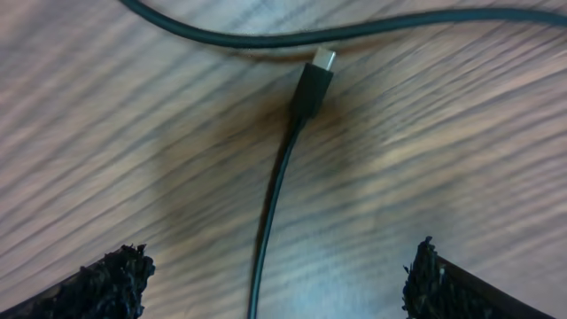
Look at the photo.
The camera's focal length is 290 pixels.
To land the fingertips on the connector located at x=315, y=79, translate the gripper 1.4 cm to the right, 5.1 cm up and 5.0 cm forward.
